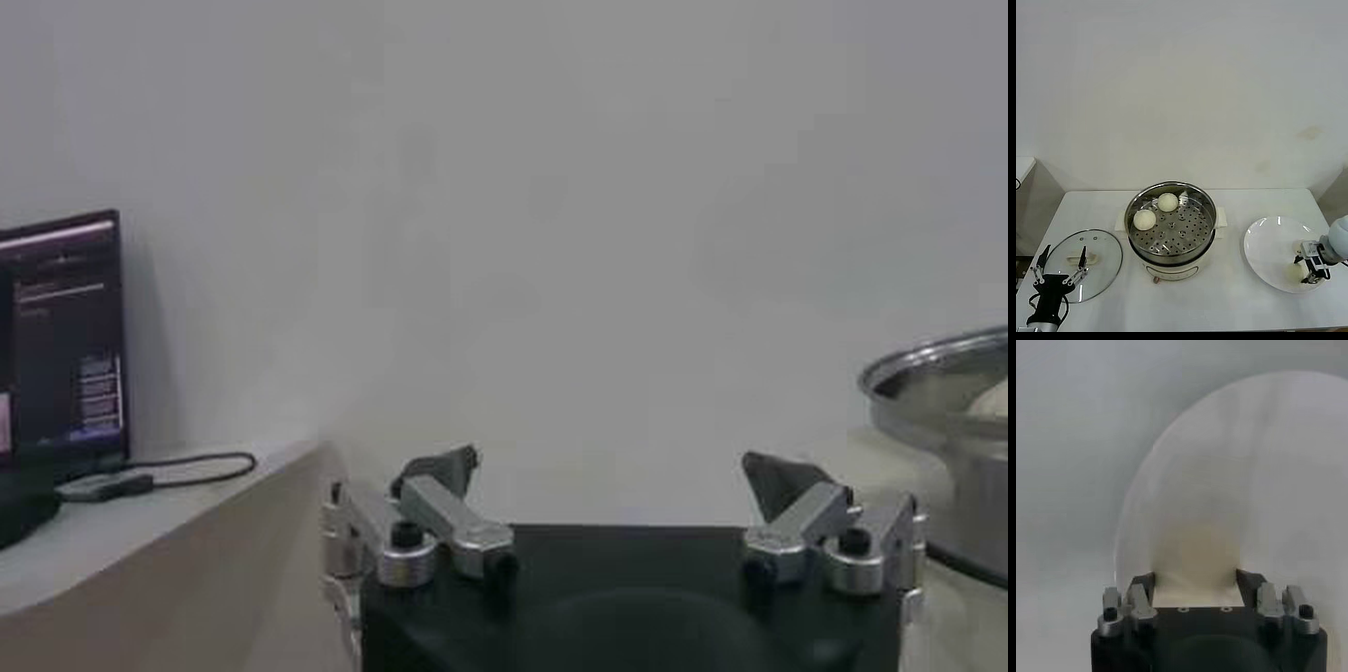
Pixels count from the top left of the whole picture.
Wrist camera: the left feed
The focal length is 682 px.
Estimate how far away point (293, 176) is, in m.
0.696
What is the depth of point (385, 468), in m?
0.691
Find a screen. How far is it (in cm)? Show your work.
Position in the image: (15, 367)
Opposite edges: (15, 229), (26, 466)
Apparent size = √((26 - 15)² + (466 - 229)²) = 237 px
Actual size ≈ 24.0 cm
Depth = focal length × actual size / apparent size = 682 × 24.0 / 237 = 69.1 cm
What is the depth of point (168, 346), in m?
0.709
